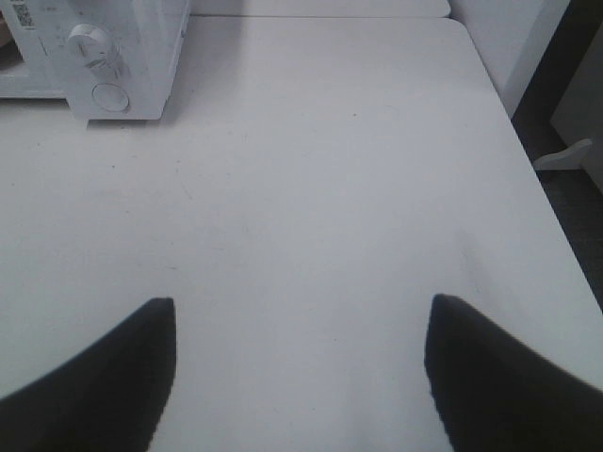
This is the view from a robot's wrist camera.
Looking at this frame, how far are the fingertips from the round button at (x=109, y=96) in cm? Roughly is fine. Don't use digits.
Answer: Forty-four centimetres
